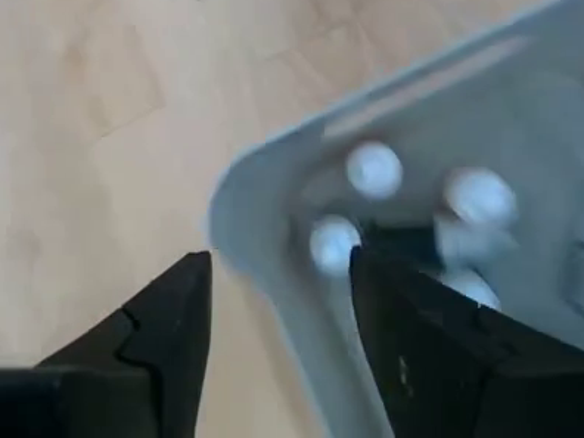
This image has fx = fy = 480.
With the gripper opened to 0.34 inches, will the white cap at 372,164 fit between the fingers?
nope

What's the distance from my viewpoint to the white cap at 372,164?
0.169 metres

